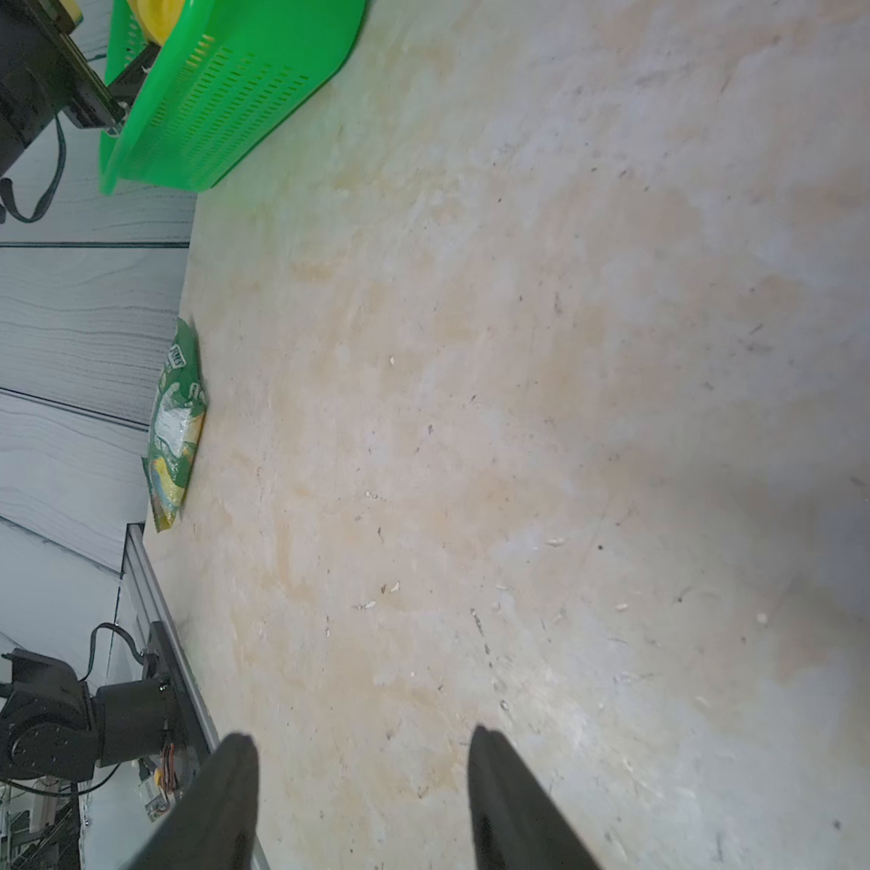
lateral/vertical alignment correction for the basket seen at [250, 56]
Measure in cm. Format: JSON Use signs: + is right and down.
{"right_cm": -7.3, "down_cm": -15.3}
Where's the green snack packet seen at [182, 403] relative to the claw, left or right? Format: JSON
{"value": "left"}
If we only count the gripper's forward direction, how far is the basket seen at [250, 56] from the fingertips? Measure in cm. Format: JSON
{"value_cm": 28.0}
